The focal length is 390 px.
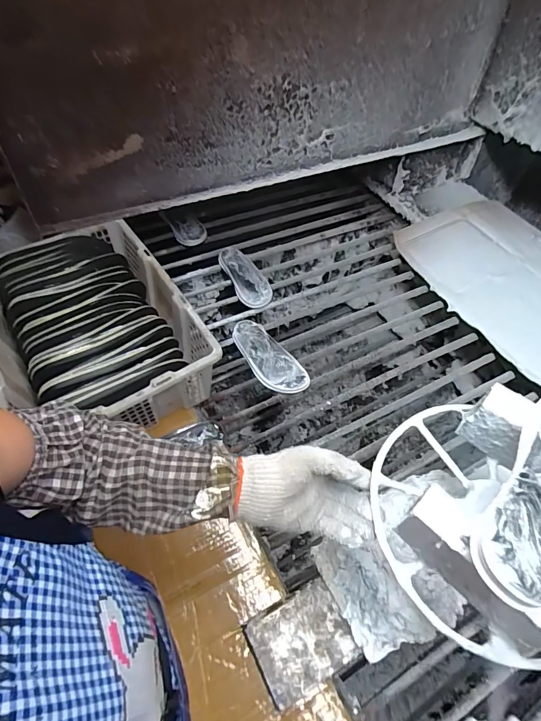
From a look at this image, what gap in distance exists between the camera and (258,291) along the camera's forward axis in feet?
3.426

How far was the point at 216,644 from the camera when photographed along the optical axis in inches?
22.71

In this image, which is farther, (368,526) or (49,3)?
(49,3)

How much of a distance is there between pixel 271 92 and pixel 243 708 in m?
1.139

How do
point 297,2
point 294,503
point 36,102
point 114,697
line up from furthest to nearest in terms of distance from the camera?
point 297,2 → point 36,102 → point 294,503 → point 114,697

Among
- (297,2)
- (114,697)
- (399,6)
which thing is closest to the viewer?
(114,697)

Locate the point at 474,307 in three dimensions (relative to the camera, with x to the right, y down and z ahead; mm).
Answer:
(526, -136, 1018)

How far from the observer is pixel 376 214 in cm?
134.2

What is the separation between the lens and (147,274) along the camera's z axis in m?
0.836

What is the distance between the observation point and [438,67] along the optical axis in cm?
103.5

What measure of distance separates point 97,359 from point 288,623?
500 mm

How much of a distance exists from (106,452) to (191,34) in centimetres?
74.5

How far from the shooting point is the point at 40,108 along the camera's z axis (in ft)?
2.298

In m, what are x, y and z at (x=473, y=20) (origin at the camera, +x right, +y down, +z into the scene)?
(0.514, -0.862, 1.001)

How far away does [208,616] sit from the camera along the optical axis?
1.951 feet

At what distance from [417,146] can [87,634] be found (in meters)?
1.379

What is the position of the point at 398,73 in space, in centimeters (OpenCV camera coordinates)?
(32.5, -73.2, 100.7)

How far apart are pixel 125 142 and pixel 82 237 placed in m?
0.221

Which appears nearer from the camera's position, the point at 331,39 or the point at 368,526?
the point at 368,526

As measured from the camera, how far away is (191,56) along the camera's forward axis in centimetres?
76.7

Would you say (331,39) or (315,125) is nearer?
(331,39)

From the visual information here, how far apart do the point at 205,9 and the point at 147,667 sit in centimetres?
89.7

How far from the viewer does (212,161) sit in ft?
3.069
